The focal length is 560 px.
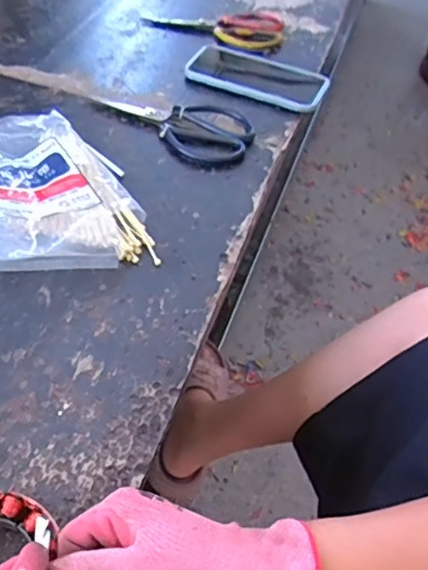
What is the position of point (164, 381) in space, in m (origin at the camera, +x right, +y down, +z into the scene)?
(-0.040, 0.075, 0.430)

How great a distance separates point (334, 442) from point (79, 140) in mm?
416

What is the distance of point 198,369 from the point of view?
824 mm

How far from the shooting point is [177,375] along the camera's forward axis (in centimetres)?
43.4

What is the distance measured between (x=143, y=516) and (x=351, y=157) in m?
1.341

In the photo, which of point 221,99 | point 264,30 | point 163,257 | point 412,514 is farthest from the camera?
point 264,30

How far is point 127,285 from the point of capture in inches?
19.25

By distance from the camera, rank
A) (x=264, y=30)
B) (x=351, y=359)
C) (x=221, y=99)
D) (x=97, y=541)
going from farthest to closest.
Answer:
(x=264, y=30), (x=221, y=99), (x=351, y=359), (x=97, y=541)

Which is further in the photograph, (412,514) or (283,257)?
(283,257)

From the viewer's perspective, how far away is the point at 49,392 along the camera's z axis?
0.411 meters

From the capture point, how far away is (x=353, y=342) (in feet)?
2.003

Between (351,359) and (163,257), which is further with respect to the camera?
(351,359)

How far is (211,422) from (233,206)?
28.6 cm

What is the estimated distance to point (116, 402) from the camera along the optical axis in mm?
414

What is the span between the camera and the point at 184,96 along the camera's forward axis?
27.13 inches

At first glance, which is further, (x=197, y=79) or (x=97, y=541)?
(x=197, y=79)

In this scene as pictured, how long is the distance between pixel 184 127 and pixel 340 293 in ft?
2.350

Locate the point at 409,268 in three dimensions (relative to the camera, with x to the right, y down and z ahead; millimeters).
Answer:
(417, -34, 1313)

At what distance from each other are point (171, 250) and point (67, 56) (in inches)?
14.38

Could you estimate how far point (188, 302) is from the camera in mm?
483

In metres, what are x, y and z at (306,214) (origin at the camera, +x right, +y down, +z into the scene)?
(0.209, -0.165, 1.385)

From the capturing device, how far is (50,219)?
0.503 meters

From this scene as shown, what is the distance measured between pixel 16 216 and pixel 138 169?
0.526 feet
